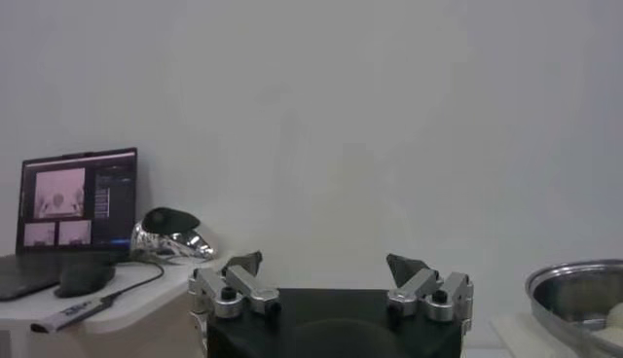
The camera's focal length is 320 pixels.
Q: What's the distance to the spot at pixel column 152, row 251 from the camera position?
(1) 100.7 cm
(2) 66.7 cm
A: (2) 66.7 cm
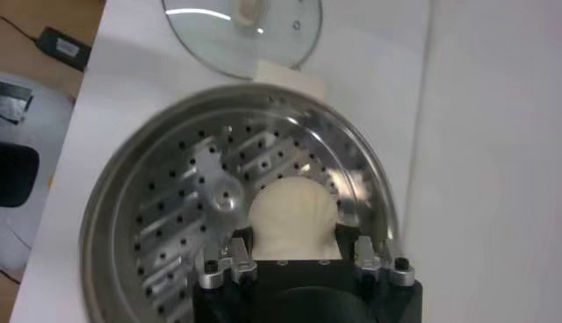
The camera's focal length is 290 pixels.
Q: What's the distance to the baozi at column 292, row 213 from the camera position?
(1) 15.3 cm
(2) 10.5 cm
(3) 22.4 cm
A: (3) 22.4 cm
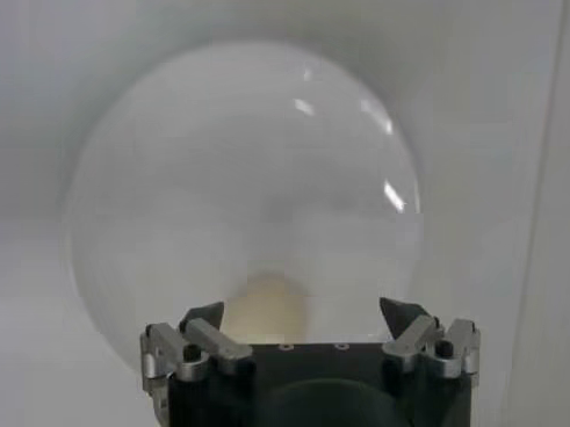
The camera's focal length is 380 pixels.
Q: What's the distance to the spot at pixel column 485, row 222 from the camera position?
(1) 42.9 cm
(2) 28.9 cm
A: (1) 42.9 cm
